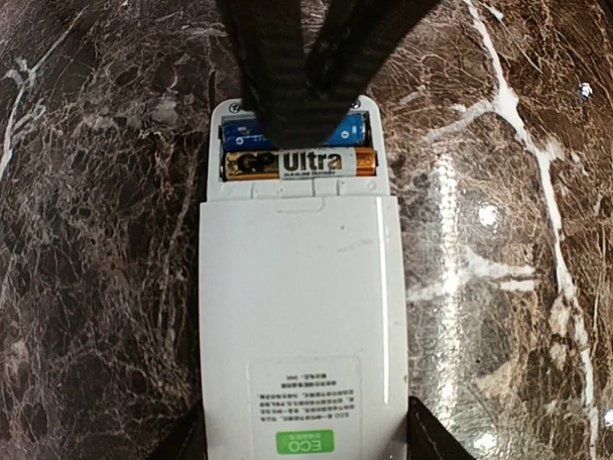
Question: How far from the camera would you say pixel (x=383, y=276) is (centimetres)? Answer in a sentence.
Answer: Seen from the camera, pixel (x=383, y=276) lies at a depth of 8.7 centimetres.

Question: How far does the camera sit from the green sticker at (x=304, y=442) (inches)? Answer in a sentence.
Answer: Along the camera's viewing axis, the green sticker at (x=304, y=442) is 3.0 inches out.

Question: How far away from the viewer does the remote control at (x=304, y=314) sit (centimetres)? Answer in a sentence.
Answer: Measured from the camera, the remote control at (x=304, y=314) is 8.5 centimetres away.

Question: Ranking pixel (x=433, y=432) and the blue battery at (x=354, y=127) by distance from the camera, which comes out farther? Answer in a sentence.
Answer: When pixel (x=433, y=432) and the blue battery at (x=354, y=127) are compared by camera distance, the farther is the blue battery at (x=354, y=127).

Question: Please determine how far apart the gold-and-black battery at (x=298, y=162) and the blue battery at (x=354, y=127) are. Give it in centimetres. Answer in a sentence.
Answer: Measured in 3D, the distance from the gold-and-black battery at (x=298, y=162) to the blue battery at (x=354, y=127) is 2.0 centimetres.

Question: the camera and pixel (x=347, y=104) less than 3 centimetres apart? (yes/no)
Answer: No

